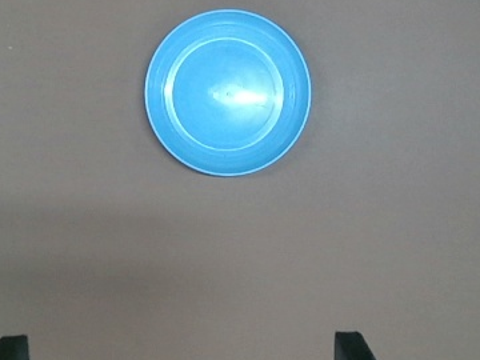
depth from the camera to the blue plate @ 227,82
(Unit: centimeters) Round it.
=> 63
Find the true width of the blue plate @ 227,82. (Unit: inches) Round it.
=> 8
